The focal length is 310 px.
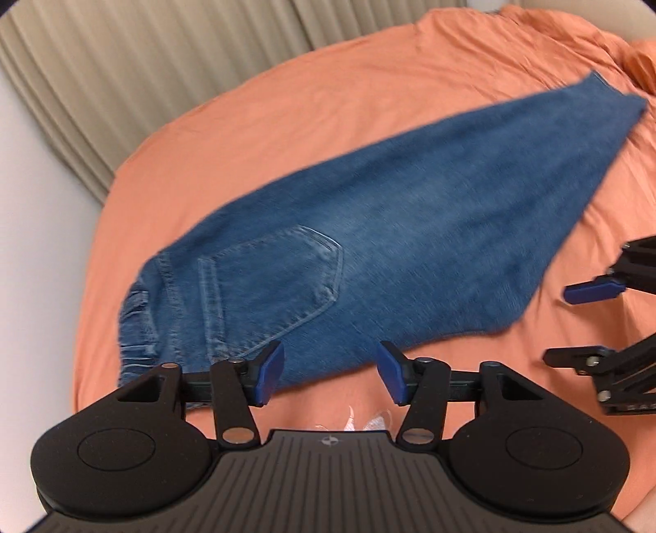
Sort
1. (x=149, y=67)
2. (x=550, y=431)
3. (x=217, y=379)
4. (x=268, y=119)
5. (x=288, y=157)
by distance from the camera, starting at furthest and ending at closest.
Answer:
1. (x=149, y=67)
2. (x=268, y=119)
3. (x=288, y=157)
4. (x=217, y=379)
5. (x=550, y=431)

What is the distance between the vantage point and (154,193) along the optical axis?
52.5 cm

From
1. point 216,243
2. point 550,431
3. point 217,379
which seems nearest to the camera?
point 550,431

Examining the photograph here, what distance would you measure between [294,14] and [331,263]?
1515 mm

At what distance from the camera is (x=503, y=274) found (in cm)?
23.4

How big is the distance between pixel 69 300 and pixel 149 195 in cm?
86.7

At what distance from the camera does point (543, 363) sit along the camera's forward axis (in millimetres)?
185

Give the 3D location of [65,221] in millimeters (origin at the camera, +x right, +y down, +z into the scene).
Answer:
(-1248, -267, 1048)

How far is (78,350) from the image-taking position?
1.100ft

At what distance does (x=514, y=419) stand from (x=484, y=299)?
0.187m

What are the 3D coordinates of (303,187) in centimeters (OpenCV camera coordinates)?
(-2.9, -10.7, 35.3)

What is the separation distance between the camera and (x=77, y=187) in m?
1.184

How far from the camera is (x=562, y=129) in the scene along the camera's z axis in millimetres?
325

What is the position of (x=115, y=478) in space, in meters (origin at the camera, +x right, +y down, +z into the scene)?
(-0.042, 0.039, 0.040)

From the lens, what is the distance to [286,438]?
6.2cm

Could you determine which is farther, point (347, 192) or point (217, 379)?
point (347, 192)

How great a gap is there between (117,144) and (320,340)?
62.55 inches

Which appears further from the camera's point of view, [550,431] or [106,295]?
[106,295]

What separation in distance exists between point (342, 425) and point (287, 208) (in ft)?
0.783

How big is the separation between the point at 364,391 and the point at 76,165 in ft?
5.718

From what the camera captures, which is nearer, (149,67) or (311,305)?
(311,305)

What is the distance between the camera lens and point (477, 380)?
8.9cm

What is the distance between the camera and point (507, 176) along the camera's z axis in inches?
11.64
